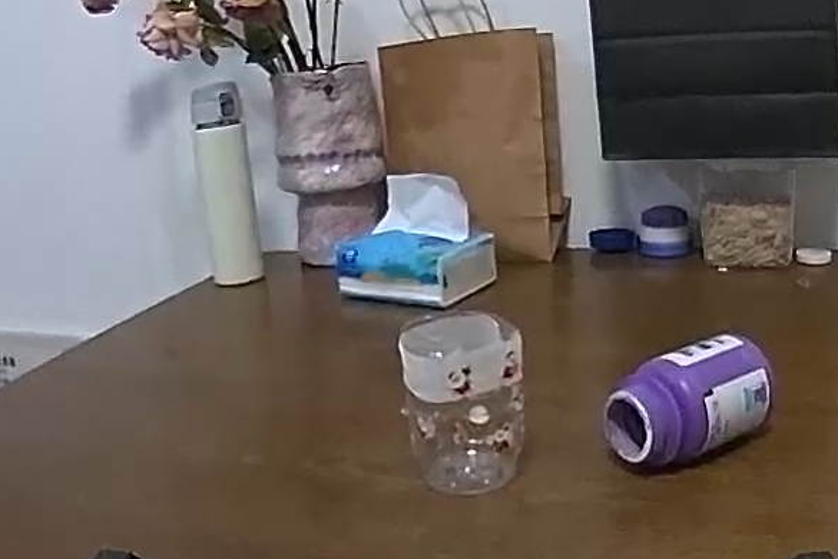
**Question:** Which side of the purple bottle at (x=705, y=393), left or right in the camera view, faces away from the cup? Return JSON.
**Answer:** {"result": "right"}

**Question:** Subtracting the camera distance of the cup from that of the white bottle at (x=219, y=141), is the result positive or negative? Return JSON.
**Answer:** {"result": "positive"}

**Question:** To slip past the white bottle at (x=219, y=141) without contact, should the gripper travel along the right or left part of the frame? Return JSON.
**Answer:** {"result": "right"}

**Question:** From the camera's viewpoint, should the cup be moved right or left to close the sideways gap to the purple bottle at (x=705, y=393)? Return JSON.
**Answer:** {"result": "right"}

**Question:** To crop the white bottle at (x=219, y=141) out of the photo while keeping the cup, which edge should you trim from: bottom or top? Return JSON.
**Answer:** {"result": "top"}

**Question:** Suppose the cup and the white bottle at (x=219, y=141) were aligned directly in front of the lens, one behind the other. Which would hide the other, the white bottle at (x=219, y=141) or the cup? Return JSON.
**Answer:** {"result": "the cup"}

